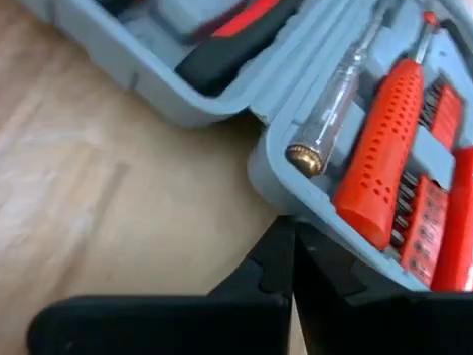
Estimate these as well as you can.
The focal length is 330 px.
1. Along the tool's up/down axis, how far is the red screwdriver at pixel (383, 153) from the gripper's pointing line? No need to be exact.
Up 0.02m.
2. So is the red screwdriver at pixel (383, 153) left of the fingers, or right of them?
Right.
